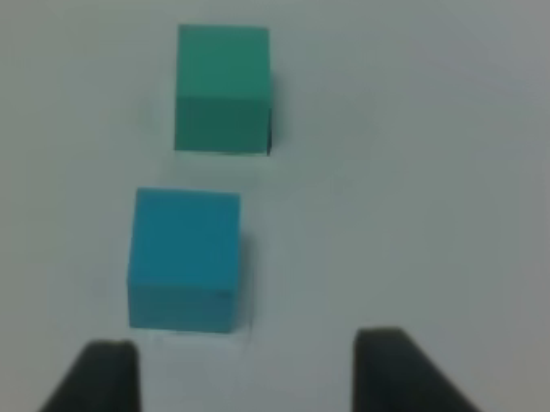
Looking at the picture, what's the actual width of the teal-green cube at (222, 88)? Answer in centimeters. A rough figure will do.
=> Around 4cm across.
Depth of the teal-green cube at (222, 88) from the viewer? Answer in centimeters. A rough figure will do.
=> About 41cm.
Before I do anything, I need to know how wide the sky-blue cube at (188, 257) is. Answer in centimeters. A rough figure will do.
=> 4cm, roughly.
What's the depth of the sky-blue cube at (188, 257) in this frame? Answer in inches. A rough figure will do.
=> Estimated at 14in.
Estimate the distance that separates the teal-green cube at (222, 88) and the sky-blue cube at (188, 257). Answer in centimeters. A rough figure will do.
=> About 8cm, straight-line.
